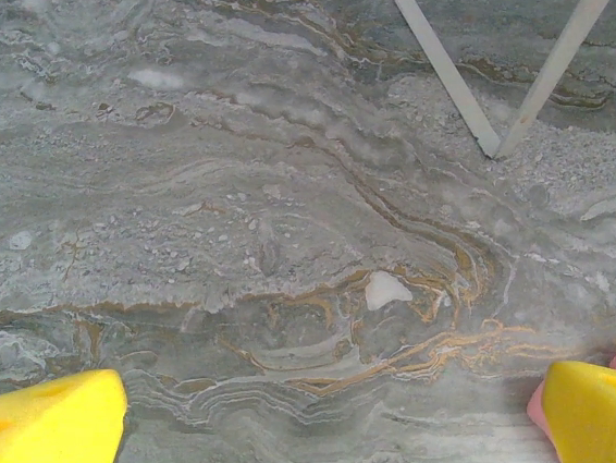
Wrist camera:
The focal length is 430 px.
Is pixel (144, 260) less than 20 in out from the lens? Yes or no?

Yes

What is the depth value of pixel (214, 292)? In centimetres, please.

20.1 cm

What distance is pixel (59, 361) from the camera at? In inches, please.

7.5 in

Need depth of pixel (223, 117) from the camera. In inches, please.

9.5 in

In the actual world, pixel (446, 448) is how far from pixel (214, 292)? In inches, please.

4.8 in

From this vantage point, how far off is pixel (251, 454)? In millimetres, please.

174 mm

